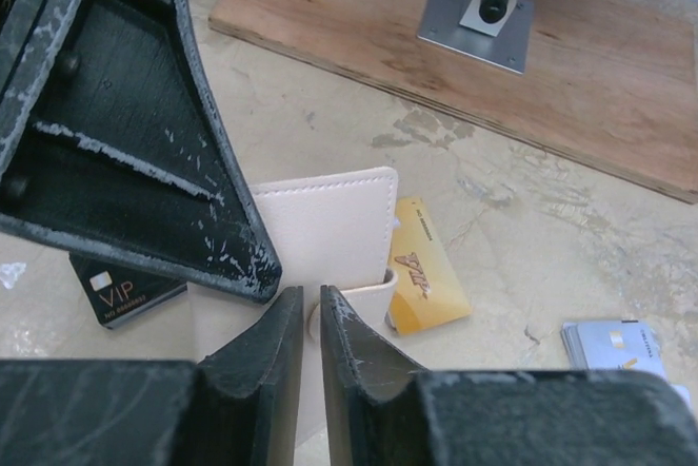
[request] The orange-yellow card near (424, 276) - right of the hand or not?
(1) No (2) Yes
[reply] (2) Yes
[request] how far left or right do the fingers have to go to be in line with the silver-grey cards near (613, 346)
(1) 0.201 m to the left (2) 0.201 m to the right
[reply] (2) 0.201 m to the right
[request] to reach the black card near (124, 292) do the jaws go right?
(1) Yes (2) No
[reply] (2) No
[request] Along the gripper's pointing direction, how far is the fingertip plane from the black card near (124, 292)?
(1) 0.112 m (2) 0.075 m
[reply] (2) 0.075 m
